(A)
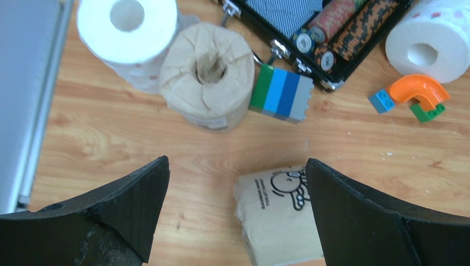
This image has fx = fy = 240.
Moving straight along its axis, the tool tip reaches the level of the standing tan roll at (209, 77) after 0.14 m.
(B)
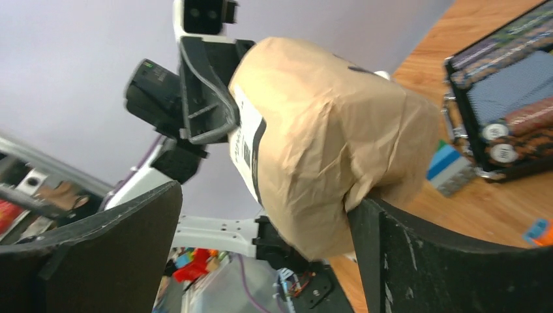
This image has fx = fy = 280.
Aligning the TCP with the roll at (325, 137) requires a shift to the right.
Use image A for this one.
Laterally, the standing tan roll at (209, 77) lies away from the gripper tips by 0.03 m to the left.
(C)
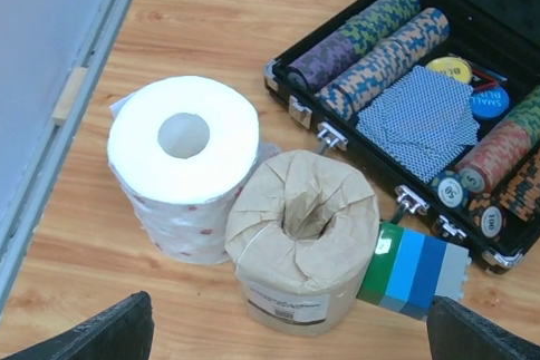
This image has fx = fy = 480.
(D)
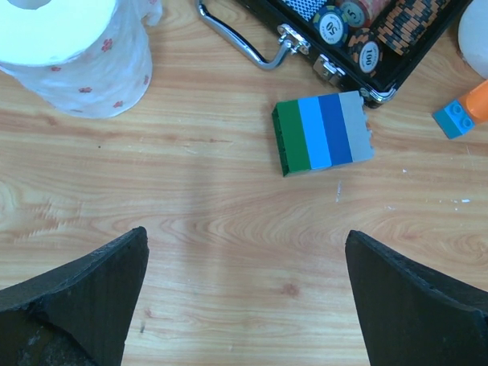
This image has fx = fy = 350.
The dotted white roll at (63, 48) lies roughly 0.17 m from the fingertips.
